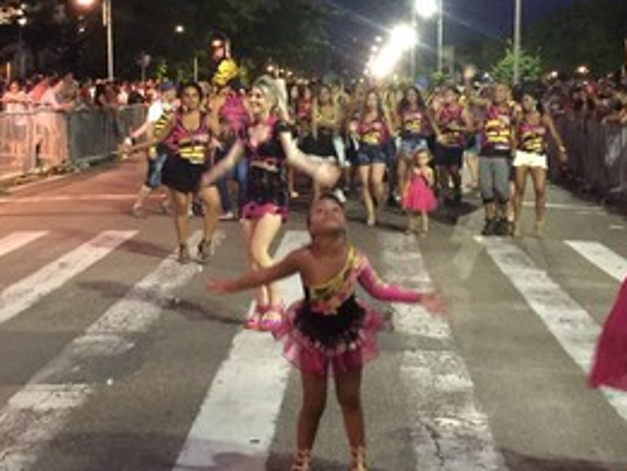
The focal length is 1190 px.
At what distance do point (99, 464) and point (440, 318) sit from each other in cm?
395

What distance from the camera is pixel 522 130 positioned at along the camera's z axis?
1411cm

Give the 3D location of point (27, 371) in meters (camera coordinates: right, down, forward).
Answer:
(-1.75, 0.83, 7.35)

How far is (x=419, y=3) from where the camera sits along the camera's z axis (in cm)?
6519

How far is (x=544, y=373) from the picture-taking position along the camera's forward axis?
24.4ft

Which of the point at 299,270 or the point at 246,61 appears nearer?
the point at 299,270

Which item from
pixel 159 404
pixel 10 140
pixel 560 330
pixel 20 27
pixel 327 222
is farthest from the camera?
pixel 20 27

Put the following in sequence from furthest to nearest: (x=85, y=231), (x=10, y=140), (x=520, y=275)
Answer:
1. (x=10, y=140)
2. (x=85, y=231)
3. (x=520, y=275)

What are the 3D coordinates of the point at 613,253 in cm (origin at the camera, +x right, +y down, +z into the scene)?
(321, 19, 1272)

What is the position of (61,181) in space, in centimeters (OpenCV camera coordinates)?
(-452, -98, 2129)

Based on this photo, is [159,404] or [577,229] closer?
[159,404]

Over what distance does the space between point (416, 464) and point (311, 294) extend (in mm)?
1051

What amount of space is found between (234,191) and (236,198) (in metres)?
0.10

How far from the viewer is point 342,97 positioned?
17468 mm

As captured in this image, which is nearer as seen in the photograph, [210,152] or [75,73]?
[210,152]

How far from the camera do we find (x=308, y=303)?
525 cm

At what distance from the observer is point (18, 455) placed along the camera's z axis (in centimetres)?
572

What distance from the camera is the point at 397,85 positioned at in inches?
692

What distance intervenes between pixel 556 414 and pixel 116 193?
1310 centimetres

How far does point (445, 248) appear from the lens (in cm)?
1282

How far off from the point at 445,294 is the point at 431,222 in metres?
5.10

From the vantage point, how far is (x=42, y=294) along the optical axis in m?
9.88

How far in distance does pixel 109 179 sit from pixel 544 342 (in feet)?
48.0
